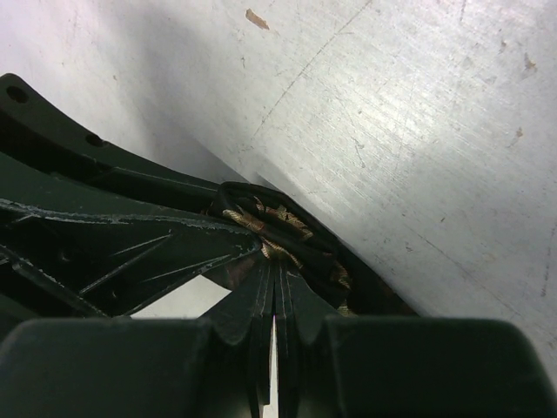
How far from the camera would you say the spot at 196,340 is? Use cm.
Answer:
3.0 centimeters
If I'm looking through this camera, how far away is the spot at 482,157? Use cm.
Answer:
9.7 centimeters
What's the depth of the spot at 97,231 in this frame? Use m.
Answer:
0.135 meters
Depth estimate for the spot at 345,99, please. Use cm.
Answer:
11.8 centimeters
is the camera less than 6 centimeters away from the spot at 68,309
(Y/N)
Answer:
N
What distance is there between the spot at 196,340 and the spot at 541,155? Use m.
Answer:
0.098 meters
